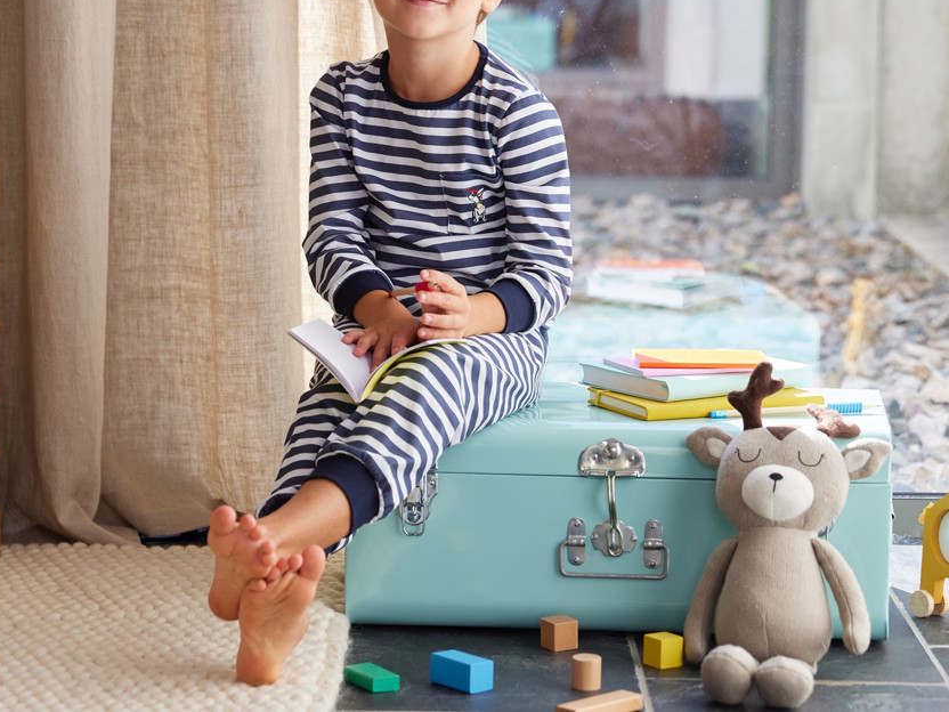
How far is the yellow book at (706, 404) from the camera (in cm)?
284.9
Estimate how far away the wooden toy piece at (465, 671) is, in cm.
264.0
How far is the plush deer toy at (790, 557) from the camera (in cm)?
268.2
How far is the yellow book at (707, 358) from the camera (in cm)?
289.5
